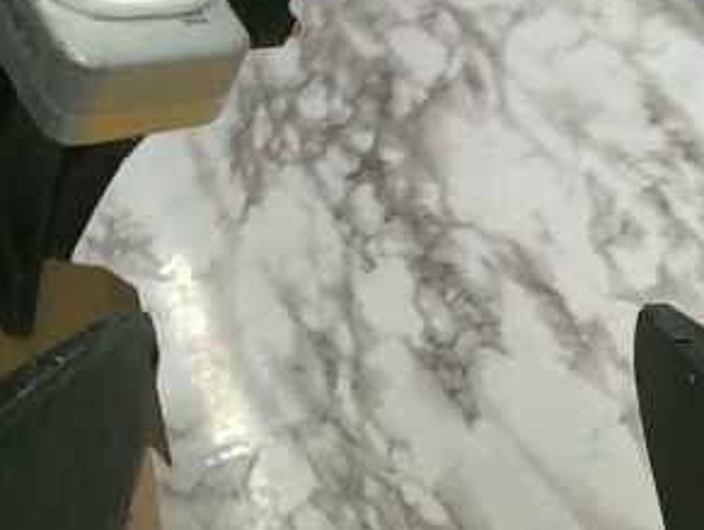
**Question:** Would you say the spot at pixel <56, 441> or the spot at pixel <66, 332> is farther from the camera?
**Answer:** spot at pixel <66, 332>

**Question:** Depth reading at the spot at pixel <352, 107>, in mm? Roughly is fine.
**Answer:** 696

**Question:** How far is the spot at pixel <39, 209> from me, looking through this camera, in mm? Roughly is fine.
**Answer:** 283

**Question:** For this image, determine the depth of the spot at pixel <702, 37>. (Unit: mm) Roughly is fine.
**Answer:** 769

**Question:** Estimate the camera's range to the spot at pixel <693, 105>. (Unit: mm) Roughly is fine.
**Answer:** 735

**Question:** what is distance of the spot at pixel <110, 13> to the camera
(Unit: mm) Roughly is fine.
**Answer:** 184

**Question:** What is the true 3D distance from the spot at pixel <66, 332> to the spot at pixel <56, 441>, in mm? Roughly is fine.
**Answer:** 201

